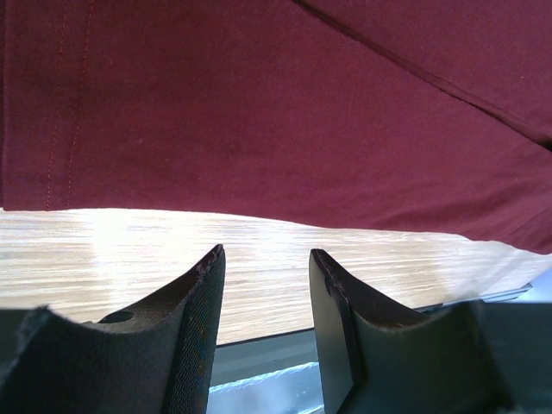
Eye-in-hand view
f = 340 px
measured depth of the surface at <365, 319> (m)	0.067
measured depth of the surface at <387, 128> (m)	0.193
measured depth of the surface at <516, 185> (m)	0.305
